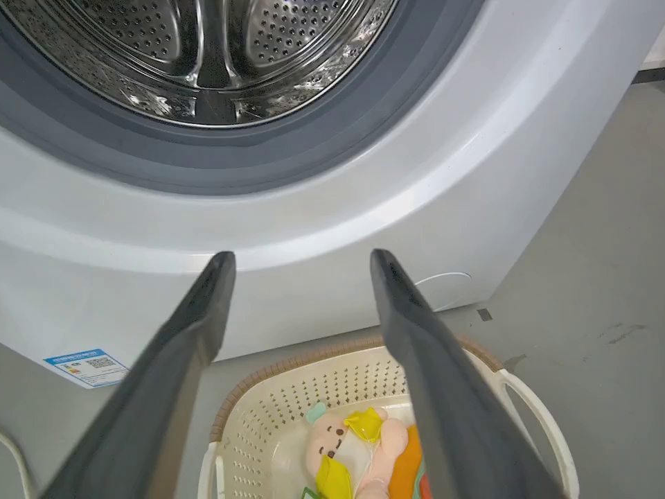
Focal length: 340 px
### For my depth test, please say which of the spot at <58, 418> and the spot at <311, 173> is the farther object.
The spot at <58, 418>

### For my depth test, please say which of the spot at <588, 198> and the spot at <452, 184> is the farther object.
The spot at <588, 198>

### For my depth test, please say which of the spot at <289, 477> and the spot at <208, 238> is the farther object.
The spot at <289, 477>

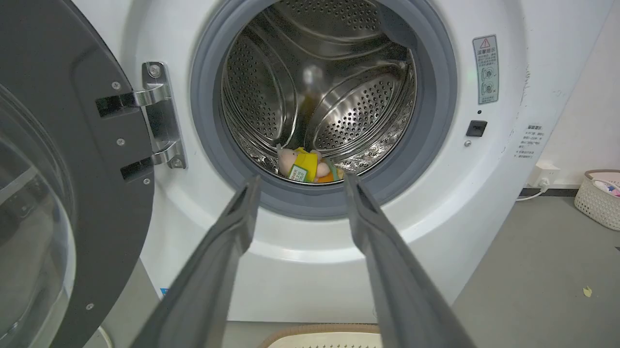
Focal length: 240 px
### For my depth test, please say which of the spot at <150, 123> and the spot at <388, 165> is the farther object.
The spot at <388, 165>

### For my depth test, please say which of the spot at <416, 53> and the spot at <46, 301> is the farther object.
The spot at <416, 53>

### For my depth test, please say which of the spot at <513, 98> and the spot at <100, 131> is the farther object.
The spot at <513, 98>

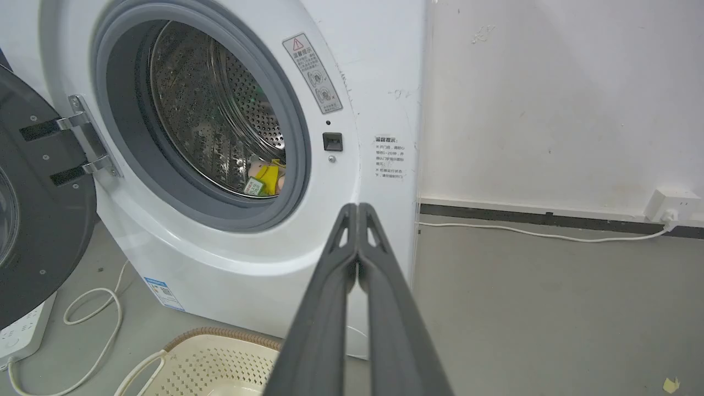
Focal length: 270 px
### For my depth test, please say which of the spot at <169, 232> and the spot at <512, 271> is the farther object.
The spot at <512, 271>

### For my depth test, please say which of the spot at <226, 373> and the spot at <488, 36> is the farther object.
The spot at <488, 36>

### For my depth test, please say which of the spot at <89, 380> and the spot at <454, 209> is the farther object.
The spot at <454, 209>

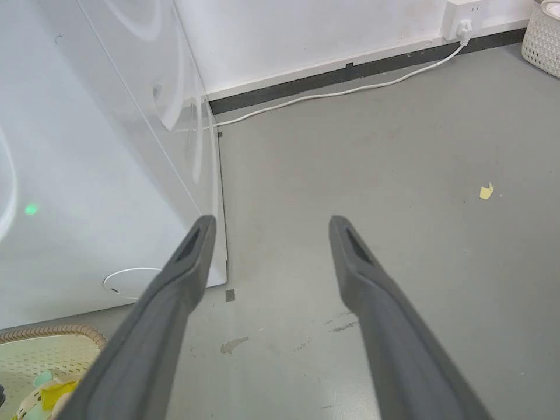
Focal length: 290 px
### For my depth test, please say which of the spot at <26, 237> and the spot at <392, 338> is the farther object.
The spot at <26, 237>

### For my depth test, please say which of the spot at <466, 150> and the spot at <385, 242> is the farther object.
The spot at <466, 150>

